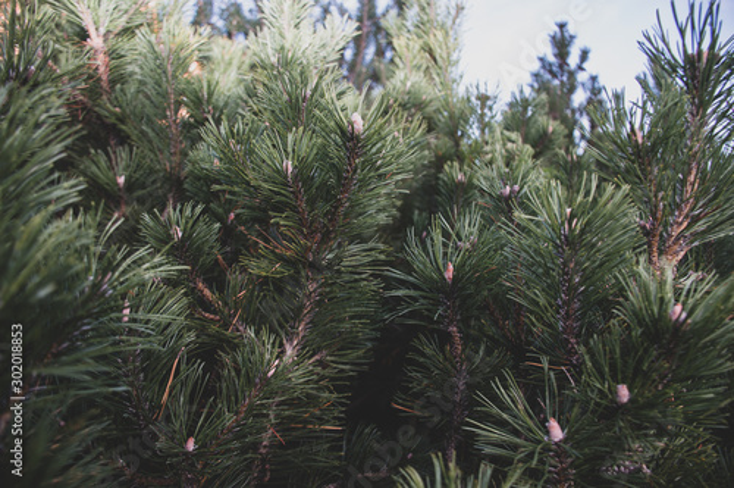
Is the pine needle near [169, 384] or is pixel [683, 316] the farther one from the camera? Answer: The pine needle near [169, 384]
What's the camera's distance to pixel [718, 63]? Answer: 32.3 cm
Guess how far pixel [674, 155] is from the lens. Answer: 32.7 cm
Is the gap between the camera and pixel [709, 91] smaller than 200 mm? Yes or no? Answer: No
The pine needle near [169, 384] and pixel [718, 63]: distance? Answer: 43.9 cm
